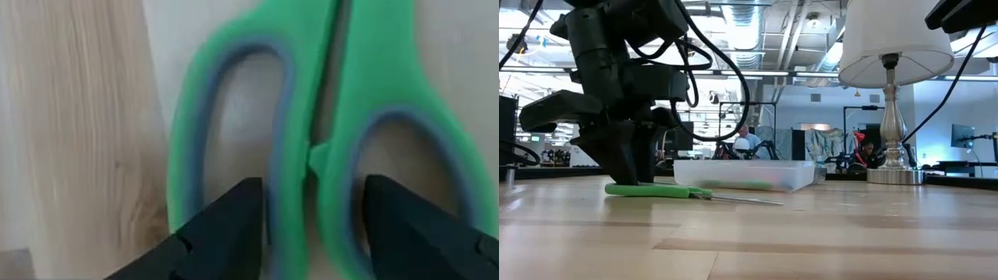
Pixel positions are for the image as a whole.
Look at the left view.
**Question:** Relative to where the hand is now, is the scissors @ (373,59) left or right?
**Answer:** Confirmed: right.

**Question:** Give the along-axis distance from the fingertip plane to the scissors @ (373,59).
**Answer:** Looks like 5 mm.

